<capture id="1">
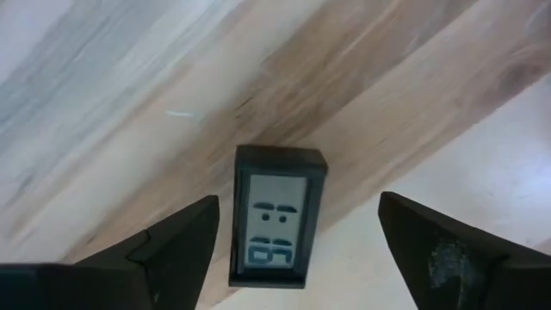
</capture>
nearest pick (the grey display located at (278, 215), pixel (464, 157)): the grey display located at (278, 215)
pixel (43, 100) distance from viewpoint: 10.1 cm
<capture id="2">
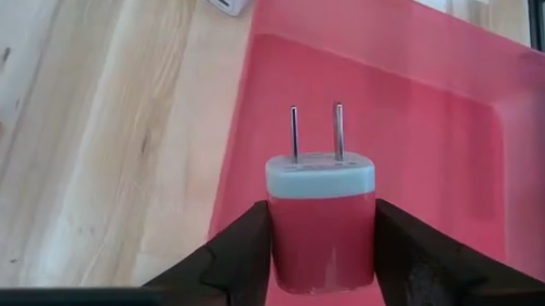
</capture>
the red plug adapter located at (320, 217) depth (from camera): 8.8 cm
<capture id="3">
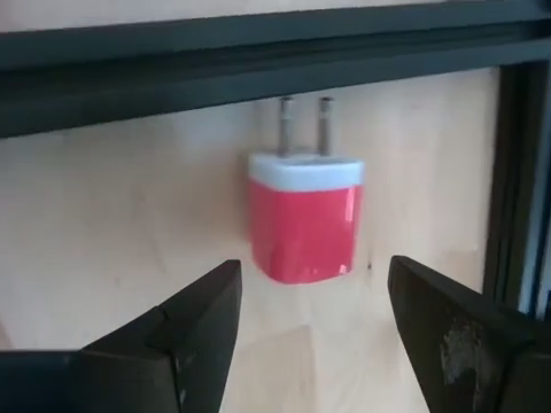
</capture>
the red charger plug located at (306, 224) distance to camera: 10.0 cm
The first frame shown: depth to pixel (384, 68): 10.9 cm
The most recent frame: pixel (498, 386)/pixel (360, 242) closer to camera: pixel (498, 386)
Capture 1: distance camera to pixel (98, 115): 10.5 cm
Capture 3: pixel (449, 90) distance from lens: 14.0 cm
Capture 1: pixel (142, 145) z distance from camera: 11.1 cm
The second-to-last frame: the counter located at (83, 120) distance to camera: 21.2 cm
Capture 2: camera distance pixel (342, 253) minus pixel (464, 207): -18.6 cm
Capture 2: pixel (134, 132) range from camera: 21.9 cm
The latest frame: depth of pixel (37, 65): 8.1 cm
